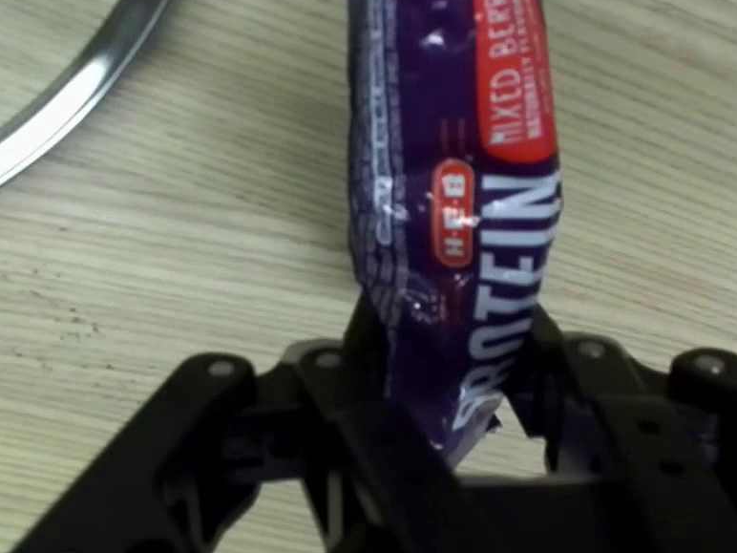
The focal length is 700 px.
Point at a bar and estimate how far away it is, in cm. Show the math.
Position in the image: (438, 102)
Edge pixels: (349, 189), (561, 188)
Span in the image = sqrt((561 - 349)^2 + (189 - 188)^2) = 212 px
Actual span: about 3.7 cm
Depth = focal length * actual span / span in the image = 700 * 3.7 / 212 = 12.2 cm
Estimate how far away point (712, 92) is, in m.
0.200
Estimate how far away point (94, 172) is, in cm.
19.2
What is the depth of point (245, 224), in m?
0.204
